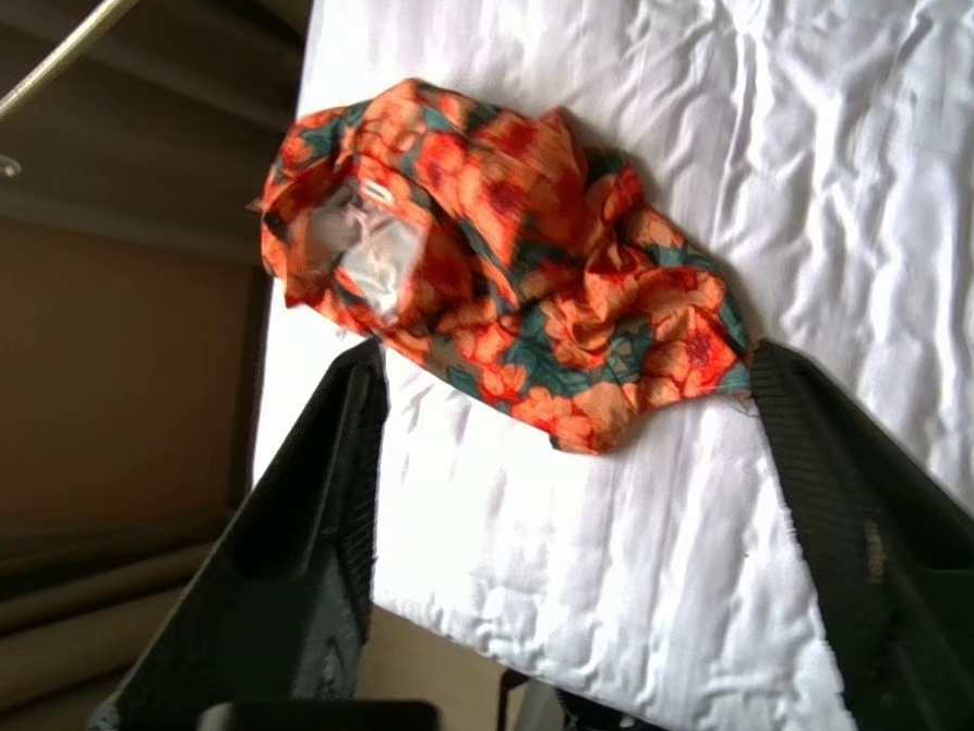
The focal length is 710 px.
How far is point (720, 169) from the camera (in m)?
0.657
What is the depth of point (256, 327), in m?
1.814
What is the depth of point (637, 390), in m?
0.685
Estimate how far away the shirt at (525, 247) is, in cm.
74.6
